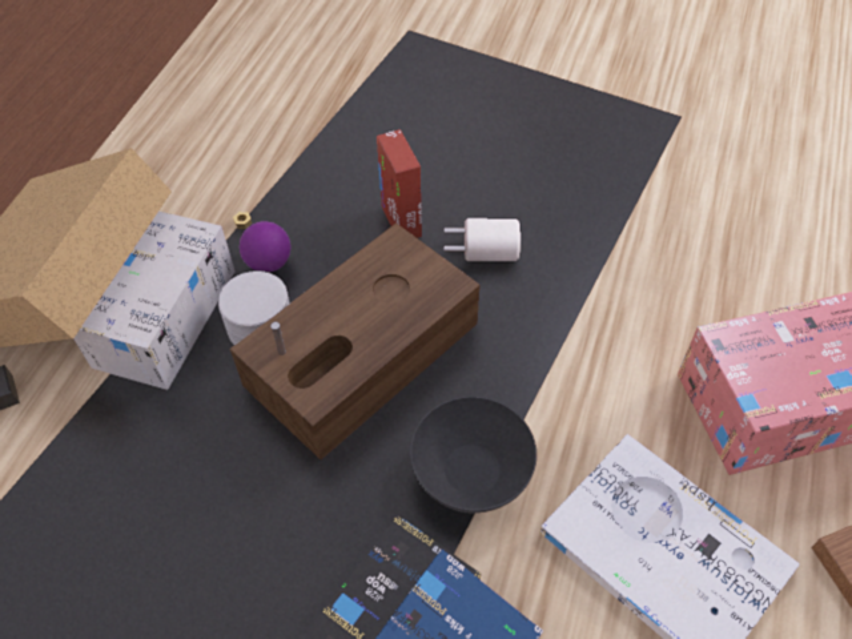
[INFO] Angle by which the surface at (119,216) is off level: 60 degrees
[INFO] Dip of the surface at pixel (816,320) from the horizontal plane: 0 degrees
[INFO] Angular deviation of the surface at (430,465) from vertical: 51 degrees
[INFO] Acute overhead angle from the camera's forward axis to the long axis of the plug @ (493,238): 88 degrees
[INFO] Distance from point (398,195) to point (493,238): 8.1 centimetres
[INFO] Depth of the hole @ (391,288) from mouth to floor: 0.3 centimetres
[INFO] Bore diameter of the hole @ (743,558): 1.4 centimetres
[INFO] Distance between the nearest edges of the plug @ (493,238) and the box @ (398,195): 1.8 centimetres
